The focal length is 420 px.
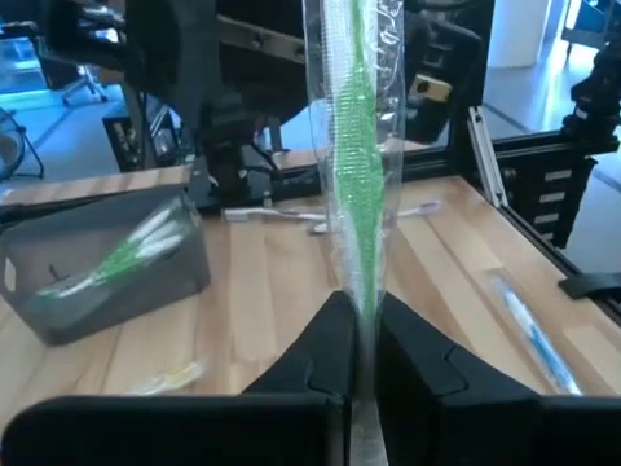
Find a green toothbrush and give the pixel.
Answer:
(355, 154)

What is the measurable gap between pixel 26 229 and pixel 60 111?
4056mm

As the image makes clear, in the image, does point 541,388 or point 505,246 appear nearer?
point 541,388

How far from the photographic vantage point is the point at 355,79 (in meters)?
0.097

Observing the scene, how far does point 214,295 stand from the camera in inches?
18.46

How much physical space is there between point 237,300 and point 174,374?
0.373 ft

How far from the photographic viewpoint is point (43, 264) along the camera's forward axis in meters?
0.479

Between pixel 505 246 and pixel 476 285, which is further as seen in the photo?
pixel 505 246

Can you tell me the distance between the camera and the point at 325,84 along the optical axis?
99mm

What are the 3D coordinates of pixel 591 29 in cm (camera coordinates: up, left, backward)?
(183.4, -253.0, -364.2)

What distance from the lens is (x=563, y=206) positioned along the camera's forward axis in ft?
2.313

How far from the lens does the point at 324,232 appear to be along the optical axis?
0.557 m

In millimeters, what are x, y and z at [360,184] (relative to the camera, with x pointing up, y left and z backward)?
(11, -11, -96)

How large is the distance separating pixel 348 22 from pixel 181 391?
1.147 feet

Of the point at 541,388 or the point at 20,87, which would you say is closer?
the point at 541,388

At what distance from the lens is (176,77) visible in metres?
0.174

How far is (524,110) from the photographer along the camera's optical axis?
9.774ft

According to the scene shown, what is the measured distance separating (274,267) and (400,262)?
0.149 meters
